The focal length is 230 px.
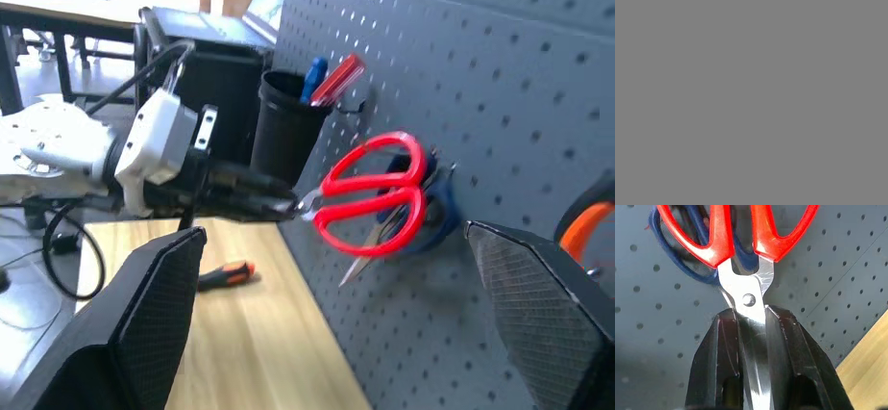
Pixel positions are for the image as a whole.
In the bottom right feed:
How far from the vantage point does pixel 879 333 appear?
304 millimetres

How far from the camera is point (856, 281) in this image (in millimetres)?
284

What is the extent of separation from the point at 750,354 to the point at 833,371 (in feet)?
0.13

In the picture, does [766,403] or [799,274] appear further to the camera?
[799,274]

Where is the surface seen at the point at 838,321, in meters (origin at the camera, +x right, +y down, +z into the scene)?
(0.105, 0.018, 0.292)

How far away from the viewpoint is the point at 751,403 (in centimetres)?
10.1

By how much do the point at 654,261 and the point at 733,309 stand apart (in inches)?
4.56

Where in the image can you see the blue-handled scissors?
(676, 242)

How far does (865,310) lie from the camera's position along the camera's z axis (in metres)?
0.30

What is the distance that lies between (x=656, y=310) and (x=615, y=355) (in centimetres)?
5.6

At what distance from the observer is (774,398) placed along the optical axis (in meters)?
0.09

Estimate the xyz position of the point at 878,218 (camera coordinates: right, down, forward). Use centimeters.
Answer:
(14.5, -10.2, 26.8)

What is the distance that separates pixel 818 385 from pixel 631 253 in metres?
0.17

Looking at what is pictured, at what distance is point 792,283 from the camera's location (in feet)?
0.81

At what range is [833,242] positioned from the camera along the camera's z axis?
0.826ft

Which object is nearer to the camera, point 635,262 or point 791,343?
point 791,343

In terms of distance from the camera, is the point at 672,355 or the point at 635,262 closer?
the point at 635,262

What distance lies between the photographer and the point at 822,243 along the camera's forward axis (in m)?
0.25
